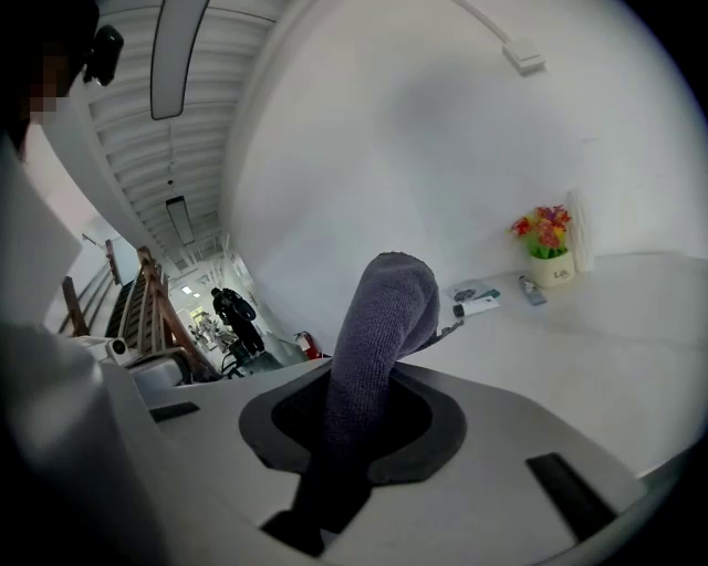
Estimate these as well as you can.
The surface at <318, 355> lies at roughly 182.7 cm from the camera.
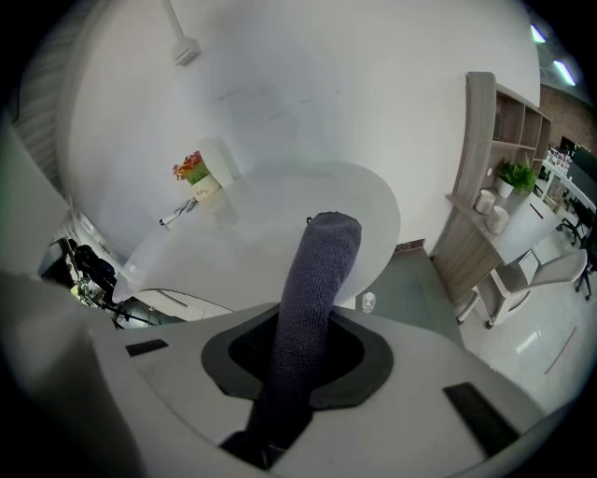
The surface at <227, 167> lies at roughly 51.4 cm from the camera.
